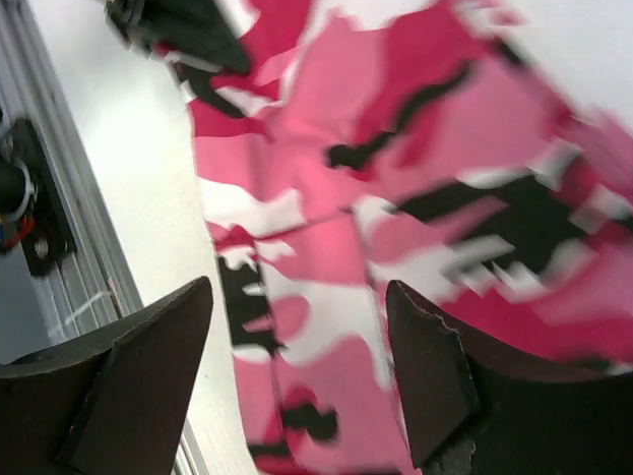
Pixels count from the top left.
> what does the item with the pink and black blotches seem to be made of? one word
fabric
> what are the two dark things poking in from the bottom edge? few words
the gripper's fingers
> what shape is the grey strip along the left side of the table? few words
long and straight
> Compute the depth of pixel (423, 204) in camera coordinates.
24.6 centimetres
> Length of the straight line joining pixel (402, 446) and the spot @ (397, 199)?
14.3 centimetres
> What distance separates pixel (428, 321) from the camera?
10.2 centimetres
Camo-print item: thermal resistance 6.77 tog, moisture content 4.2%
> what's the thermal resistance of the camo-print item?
Its thermal resistance is 6.77 tog.
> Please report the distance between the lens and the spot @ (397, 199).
25.3 centimetres
